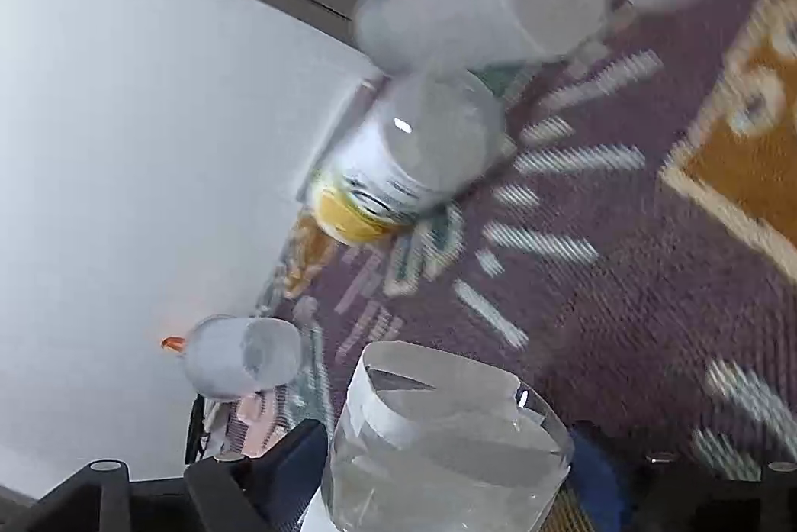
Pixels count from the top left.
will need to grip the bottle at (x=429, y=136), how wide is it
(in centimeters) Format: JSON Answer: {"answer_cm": 6.1}
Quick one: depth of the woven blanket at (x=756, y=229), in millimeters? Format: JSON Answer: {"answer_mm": 138}
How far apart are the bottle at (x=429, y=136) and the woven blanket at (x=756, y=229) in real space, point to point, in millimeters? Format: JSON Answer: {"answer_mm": 161}
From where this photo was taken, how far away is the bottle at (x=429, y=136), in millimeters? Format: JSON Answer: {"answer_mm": 257}
